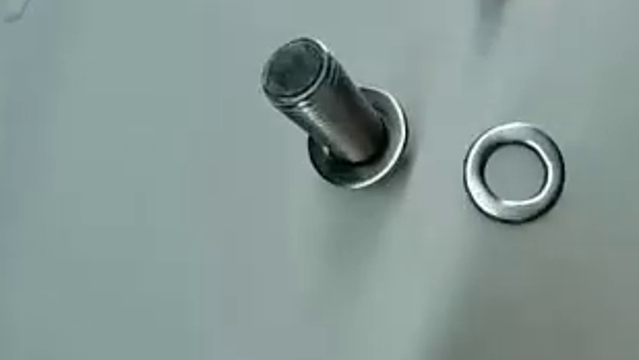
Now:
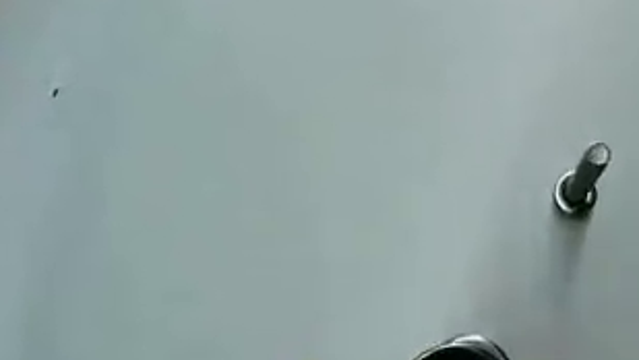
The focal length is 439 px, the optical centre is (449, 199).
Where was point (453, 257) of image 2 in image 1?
[373, 37]
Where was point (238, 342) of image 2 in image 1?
[152, 151]
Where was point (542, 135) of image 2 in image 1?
out of view
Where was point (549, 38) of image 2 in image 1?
out of view
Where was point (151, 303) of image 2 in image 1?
[85, 132]
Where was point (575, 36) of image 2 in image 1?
out of view
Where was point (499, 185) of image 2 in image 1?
out of view
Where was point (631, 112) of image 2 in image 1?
out of view
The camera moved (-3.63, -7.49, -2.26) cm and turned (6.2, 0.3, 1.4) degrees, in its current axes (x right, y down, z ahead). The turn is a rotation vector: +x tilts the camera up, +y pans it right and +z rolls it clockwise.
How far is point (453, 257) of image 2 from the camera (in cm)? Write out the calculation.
In image 1: (373, 37)
Lens distortion: too large to triangulate
Depth ≈ 20.3 cm
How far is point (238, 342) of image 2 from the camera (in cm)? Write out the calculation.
In image 1: (152, 151)
Lens distortion: too large to triangulate
Depth ≈ 20.1 cm
